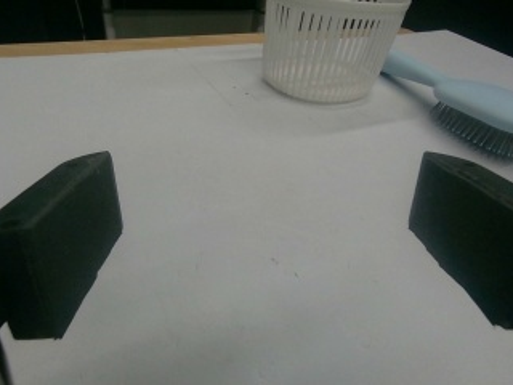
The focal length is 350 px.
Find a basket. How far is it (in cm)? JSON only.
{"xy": [329, 36], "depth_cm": 30.0}
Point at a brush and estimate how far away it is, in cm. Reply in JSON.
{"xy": [504, 122], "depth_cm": 28.2}
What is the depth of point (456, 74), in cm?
47.9
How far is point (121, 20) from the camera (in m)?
1.504
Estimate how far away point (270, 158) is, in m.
0.266
